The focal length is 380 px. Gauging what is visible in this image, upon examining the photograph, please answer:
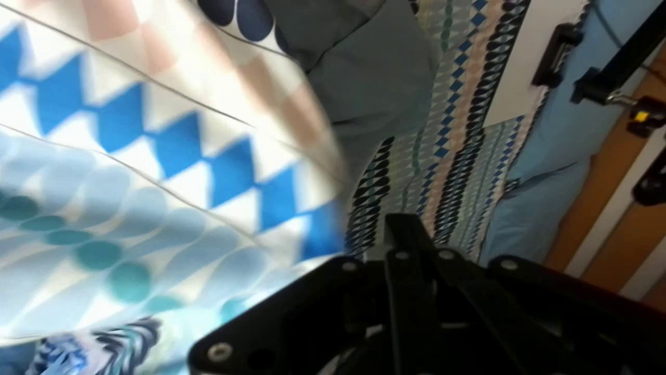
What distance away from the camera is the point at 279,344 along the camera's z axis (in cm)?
9.0

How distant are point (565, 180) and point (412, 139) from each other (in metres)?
0.801

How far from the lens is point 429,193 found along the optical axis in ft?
2.897

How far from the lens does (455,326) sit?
0.098 m

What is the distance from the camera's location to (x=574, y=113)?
104.7 centimetres

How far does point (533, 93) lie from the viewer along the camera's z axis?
93.9 cm

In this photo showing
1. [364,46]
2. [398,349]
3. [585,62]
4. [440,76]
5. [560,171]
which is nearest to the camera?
[398,349]

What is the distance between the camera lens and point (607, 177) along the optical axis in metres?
1.278

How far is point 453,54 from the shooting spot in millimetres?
681

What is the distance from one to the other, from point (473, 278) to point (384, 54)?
0.456 m

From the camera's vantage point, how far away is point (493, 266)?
0.398 feet

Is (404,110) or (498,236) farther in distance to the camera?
(498,236)

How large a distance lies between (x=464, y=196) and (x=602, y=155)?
2.004ft

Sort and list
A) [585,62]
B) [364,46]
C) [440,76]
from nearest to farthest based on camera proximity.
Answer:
1. [364,46]
2. [440,76]
3. [585,62]

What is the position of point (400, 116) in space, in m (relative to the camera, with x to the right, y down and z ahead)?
(0.101, -0.115, 0.600)

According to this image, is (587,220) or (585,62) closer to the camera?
(585,62)

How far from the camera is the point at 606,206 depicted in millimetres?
1321

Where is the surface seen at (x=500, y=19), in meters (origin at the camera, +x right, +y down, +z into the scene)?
(0.304, -0.316, 0.707)

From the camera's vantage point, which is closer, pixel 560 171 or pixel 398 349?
pixel 398 349

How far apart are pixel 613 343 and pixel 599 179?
1.463m

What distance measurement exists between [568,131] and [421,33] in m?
0.761

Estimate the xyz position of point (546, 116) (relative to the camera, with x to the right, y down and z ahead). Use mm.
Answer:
(570, -199, 1035)
